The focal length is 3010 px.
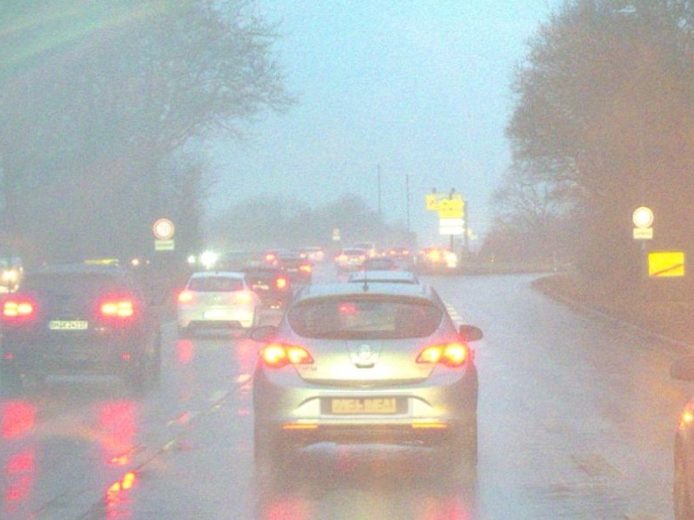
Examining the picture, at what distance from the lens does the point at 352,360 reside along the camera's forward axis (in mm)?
22372

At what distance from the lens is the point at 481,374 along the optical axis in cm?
2220

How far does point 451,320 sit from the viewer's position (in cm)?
2184

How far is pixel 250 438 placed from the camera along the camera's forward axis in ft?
71.1

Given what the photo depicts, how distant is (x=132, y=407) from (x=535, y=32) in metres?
3.95

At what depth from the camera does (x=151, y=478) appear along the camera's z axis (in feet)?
71.3

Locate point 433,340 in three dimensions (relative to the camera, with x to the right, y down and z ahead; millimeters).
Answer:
(632, 584, 21870)

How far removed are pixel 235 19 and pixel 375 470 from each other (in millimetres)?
3520

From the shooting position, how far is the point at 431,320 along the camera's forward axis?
21.9 meters

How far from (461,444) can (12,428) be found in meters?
3.38

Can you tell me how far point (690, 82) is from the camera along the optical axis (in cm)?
2160

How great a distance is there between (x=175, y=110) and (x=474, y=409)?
3.23 m

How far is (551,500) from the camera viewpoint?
2175 cm

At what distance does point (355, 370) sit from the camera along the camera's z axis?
22616 millimetres

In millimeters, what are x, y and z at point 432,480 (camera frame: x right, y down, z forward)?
(629, 1617, 22232)

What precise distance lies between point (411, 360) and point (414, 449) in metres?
0.66

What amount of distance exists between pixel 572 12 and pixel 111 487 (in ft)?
15.5

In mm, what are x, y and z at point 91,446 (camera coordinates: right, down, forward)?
(-1834, 1335, 21661)
